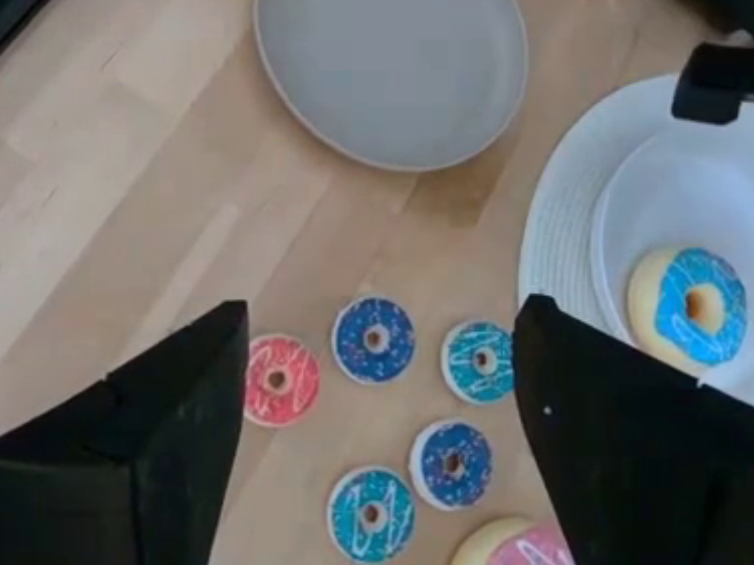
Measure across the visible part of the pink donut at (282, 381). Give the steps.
True size ~ 4.7 cm
Opposite edges: (282, 336), (282, 425)
Size in the image = 425 - 336 = 89 px
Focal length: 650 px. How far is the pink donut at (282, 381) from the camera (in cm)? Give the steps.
Distance from the camera = focal length * true size / size in the image = 650 * 4.7 / 89 = 34.3 cm
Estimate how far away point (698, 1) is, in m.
0.537
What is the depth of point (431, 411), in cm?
38.5
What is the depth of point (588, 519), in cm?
7.9
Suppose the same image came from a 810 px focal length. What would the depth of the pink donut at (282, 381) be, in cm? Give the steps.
Distance from the camera = focal length * true size / size in the image = 810 * 4.7 / 89 = 42.8 cm
